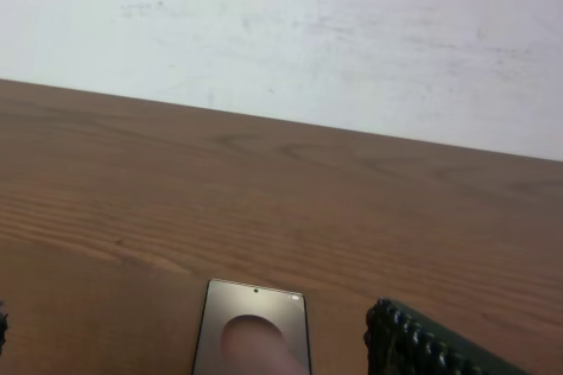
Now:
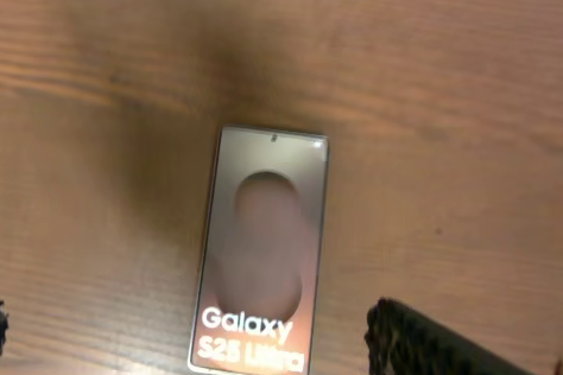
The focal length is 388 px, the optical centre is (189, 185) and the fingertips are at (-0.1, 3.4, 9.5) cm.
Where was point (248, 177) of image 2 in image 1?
[234, 318]
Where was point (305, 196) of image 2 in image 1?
[289, 336]
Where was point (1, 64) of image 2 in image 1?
[27, 225]
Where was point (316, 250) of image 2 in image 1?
out of view
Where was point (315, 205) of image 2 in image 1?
[299, 345]
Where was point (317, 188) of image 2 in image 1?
[300, 329]
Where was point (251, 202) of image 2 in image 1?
[237, 339]
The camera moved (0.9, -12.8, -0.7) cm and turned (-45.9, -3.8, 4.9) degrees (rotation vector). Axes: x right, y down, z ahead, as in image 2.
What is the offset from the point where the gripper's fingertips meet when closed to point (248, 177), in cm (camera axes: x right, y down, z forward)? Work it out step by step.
Same point in image 1: (234, 318)
Lens distortion: small
With the camera's turn undone = (234, 318) rotated by (45.9, 3.8, -4.9) degrees = (263, -19)
Shift in y = -19 - 177 = -196 px
Pixels from centre = -19 - 185 = -204 px
Depth = (focal length × move down - pixels from centre × move ahead) / shift = (388 × (-12.8) - (-204) × (-0.7)) / (-196) = (-4966.4 - 142.8) / (-196) = -5109.2 / (-196) = 26.1 cm
Right of the camera = (x - centre x) × depth / focal length = (248 - 189) × 26.1 / 388 = 4.0 cm
Down from the camera = (y - centre y) × depth / focal length = (177 - 185) × 26.1 / 388 = -0.5 cm
Offset = (right, down, depth) - fingertips = (4.0, -0.5, 26.1) - (-0.1, 3.4, 9.5) = (4.1, -3.9, 16.6) cm
Between the fingers? no
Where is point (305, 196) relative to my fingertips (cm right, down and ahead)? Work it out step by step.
Same point in image 1: (289, 336)
Lens distortion: small
With the camera's turn undone = (289, 336) rotated by (45.9, 3.8, -4.9) degrees = (321, -4)
Shift in y = -4 - 196 = -200 px
Pixels from centre = -4 - 185 = -189 px
Depth = (focal length × move down - pixels from centre × move ahead) / shift = (388 × (-12.8) - (-189) × (-0.7)) / (-200) = (-4966.4 - 132.3) / (-200) = -5098.7 / (-200) = 25.5 cm
Right of the camera = (x - centre x) × depth / focal length = (305 - 189) × 25.5 / 388 = 7.6 cm
Down from the camera = (y - centre y) × depth / focal length = (196 - 185) × 25.5 / 388 = 0.7 cm
Offset = (right, down, depth) - fingertips = (7.6, 0.7, 25.5) - (-0.1, 3.4, 9.5) = (7.7, -2.7, 16.0) cm
Between the fingers? no
